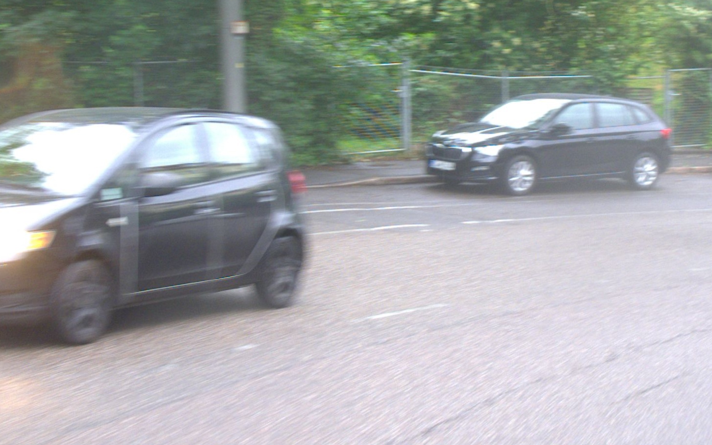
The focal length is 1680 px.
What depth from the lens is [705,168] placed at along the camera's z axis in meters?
29.7

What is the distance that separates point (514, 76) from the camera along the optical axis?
31741 mm

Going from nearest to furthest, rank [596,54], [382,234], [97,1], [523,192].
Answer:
[382,234], [523,192], [97,1], [596,54]

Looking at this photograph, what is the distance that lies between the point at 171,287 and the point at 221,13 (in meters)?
15.4

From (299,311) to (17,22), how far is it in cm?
1453

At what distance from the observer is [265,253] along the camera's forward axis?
12.6 m

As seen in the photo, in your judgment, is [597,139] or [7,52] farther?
[7,52]

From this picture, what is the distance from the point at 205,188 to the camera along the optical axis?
11.8m

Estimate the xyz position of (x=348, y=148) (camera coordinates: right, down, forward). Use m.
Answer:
(-0.11, -1.18, 27.01)

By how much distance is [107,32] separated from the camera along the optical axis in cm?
2753

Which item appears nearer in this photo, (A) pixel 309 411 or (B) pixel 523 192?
(A) pixel 309 411

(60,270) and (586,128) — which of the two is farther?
(586,128)

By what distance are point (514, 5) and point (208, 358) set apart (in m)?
22.6

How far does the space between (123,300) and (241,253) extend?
1.38m

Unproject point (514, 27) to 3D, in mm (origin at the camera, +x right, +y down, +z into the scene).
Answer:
(2991, -3665, 31769)

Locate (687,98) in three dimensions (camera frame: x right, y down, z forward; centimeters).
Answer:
(730, -270, 3693)

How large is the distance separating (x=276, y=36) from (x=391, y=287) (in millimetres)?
12639

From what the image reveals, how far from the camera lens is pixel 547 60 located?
32.0 meters

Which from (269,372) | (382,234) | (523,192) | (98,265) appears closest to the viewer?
(269,372)

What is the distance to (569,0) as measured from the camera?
106ft

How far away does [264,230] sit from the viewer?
1268 cm

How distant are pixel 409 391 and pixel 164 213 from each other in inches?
104

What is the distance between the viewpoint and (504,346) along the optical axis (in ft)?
38.5
